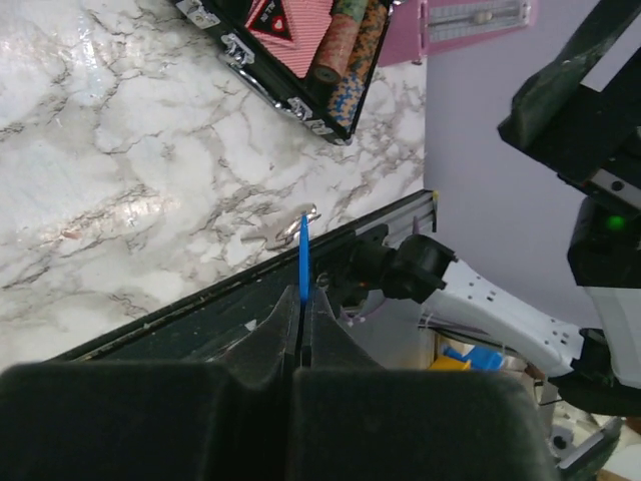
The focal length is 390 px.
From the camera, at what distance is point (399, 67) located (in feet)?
2.091

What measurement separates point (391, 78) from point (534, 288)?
48.4cm

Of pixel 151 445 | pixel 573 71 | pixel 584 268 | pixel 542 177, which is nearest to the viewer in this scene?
pixel 151 445

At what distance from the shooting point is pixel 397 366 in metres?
0.846

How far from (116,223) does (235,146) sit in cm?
14.4

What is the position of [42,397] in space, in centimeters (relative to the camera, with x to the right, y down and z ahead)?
(-2.3, 1.2, 3.2)

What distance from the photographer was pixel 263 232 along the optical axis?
18.22 inches

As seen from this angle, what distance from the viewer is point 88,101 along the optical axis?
29.2 cm

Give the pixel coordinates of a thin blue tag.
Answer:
(302, 251)

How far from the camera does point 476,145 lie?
29.26 inches

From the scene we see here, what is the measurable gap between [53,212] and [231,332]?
8.88 inches

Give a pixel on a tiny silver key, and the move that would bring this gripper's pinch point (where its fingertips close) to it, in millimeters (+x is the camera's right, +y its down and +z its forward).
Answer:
(284, 229), offset (-41, -38, 341)

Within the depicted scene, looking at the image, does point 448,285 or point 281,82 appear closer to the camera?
point 281,82

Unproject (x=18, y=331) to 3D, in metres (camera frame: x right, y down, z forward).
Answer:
(-0.222, 0.063, 0.283)

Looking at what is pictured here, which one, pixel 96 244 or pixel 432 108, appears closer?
pixel 96 244

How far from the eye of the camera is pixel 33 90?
0.868 ft

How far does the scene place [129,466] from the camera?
0.029 metres

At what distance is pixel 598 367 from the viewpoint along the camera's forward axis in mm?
466

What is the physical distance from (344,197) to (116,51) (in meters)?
0.346
